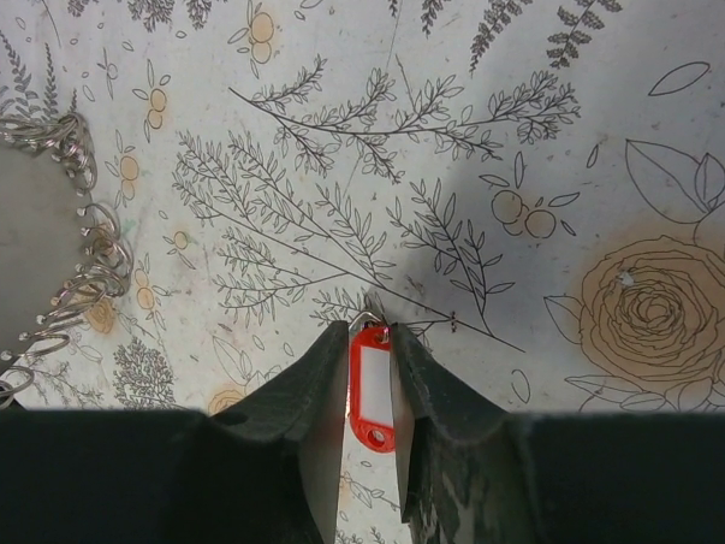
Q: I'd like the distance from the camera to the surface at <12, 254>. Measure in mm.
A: About 197mm
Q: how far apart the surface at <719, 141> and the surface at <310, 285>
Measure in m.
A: About 0.127m
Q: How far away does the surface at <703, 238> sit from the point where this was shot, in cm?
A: About 11.2cm
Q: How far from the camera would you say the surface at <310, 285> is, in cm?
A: About 17.4cm
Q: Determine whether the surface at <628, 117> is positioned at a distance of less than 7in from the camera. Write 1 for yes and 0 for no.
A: 1
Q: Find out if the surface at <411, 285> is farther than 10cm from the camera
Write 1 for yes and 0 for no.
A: 1
